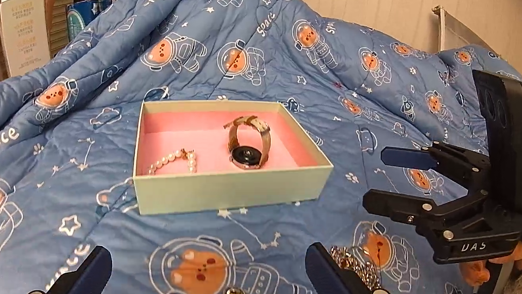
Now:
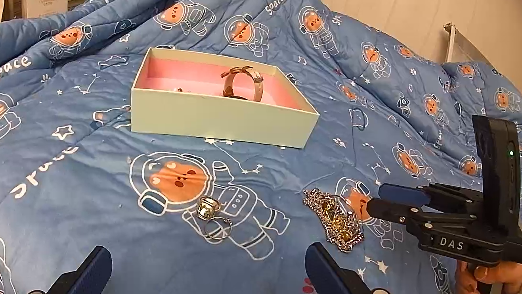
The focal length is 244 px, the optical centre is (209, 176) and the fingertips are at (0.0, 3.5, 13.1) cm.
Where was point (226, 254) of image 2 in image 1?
out of view
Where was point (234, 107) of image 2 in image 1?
[244, 179]
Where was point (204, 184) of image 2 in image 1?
[225, 272]
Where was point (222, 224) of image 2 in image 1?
out of view
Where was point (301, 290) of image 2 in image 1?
out of view
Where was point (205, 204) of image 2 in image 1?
out of view
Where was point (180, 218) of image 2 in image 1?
out of view
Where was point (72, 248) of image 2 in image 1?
out of view
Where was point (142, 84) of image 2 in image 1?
[142, 152]
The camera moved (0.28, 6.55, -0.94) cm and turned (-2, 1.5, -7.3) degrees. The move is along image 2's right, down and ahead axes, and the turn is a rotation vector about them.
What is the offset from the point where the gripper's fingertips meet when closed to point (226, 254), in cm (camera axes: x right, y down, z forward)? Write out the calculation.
In image 1: out of view, so can't triangulate
Depth by eye ≈ 15.6 cm
Right of the camera ≈ 1.2 cm
Down from the camera ≈ 5.2 cm
Offset = (right, down, depth) - fingertips = (1.2, 5.2, 15.6) - (0.0, 3.5, 13.1) = (1.2, 1.7, 2.5) cm
Is that point where the fingertips would close? no
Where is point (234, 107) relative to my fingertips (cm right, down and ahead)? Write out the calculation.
In image 1: (244, 179)
Lens distortion: small
Without the rotation = (244, 179) rotated by (2, -1.5, 7.3) degrees = (237, 175)
Disparity in y = 175 - 107 = 68 px
Pixels from centre = 175 - 176 = -1 px
Depth = (focal length × move down - pixels from centre × move ahead) / disparity = (244 × 6.55 - (-1) × (-0.94)) / 68 = (1598.2 - 0.94) / 68 = 1597.26 / 68 = 23.5 cm
Right of the camera ≈ 2.5 cm
Down from the camera ≈ -6.9 cm
Offset = (right, down, depth) - fingertips = (2.5, -6.9, 23.5) - (0.0, 3.5, 13.1) = (2.5, -10.4, 10.4) cm
Is that point where the fingertips would close? no
